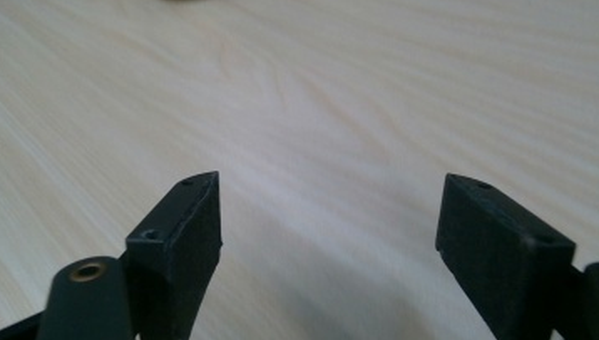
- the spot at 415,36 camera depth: 21 centimetres
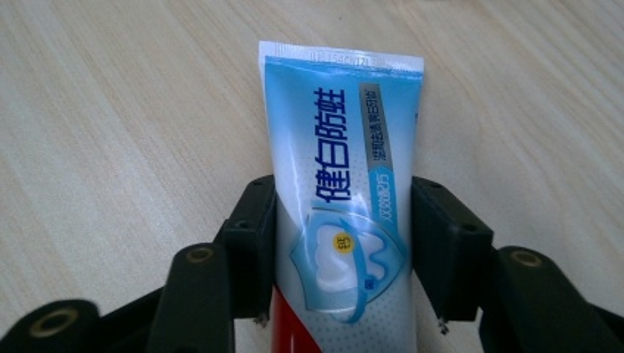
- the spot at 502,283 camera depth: 6 centimetres
